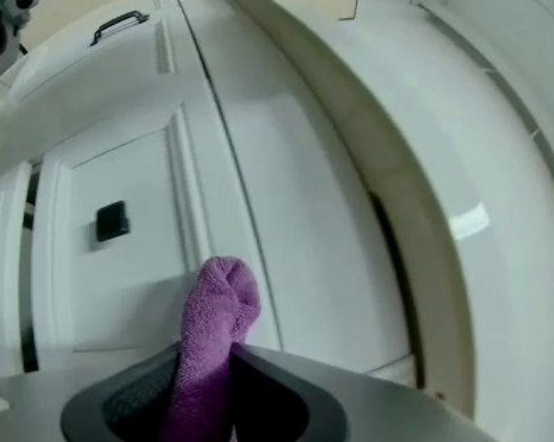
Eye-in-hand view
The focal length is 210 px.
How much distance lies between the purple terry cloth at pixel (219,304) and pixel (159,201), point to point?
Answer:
~10.1 centimeters
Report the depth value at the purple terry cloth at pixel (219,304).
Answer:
About 9.8 centimeters.
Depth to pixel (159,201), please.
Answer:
I'd say 14.8 centimeters.
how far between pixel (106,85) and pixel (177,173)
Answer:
Somewhere around 20.5 centimeters.
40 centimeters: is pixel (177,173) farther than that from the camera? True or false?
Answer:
False.
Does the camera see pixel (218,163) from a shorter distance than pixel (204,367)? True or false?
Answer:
False.
